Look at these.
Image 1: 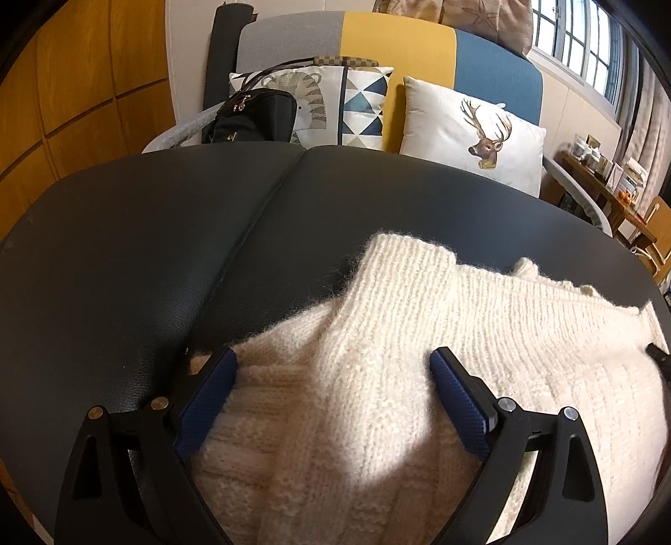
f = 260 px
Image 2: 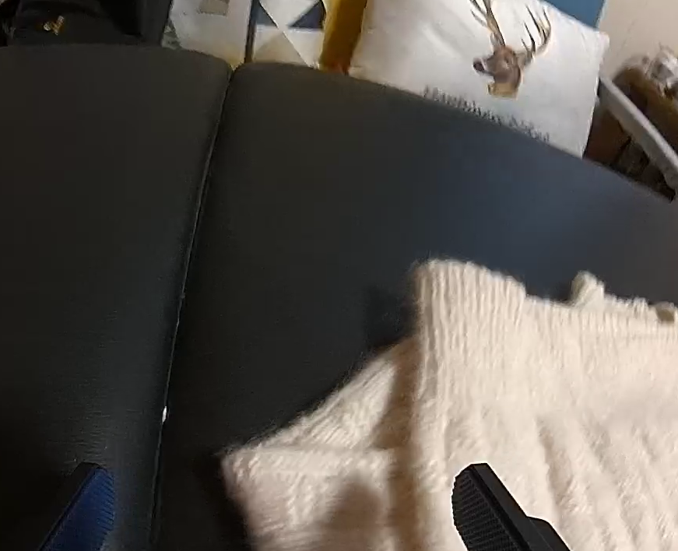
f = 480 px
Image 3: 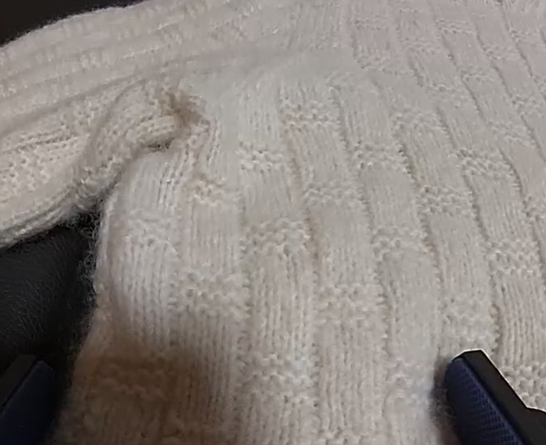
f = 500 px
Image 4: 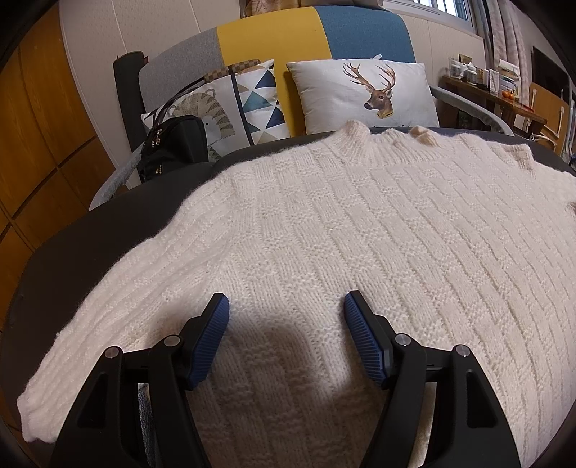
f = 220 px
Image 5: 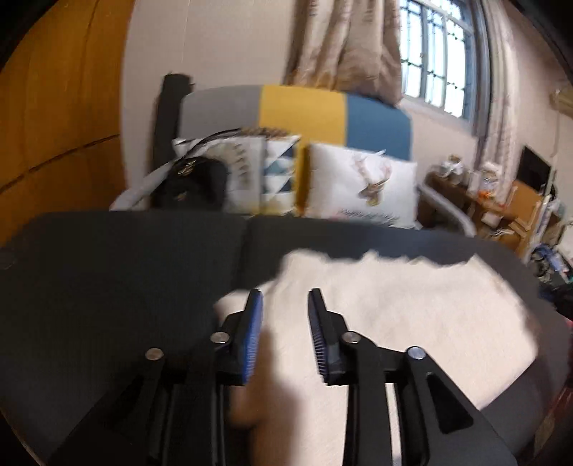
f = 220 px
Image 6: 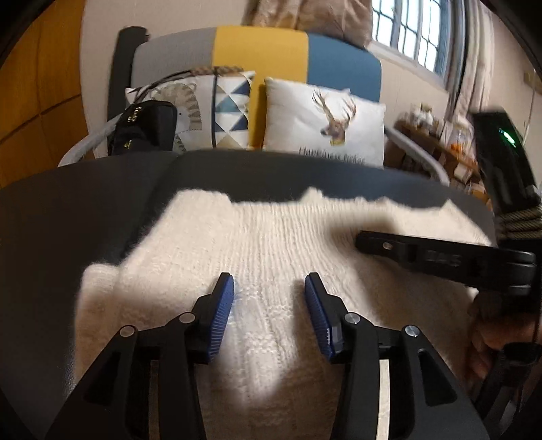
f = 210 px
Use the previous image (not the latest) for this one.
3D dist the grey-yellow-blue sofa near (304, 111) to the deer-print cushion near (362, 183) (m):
0.387
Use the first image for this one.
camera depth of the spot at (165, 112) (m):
0.905
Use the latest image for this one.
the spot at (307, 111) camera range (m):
0.631
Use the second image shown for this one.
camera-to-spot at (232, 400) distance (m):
0.176
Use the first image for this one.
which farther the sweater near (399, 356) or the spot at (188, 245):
spot at (188, 245)
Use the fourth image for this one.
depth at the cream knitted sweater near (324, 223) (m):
0.152
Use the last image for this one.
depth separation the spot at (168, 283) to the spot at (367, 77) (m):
0.558
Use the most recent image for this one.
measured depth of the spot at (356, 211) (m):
0.194
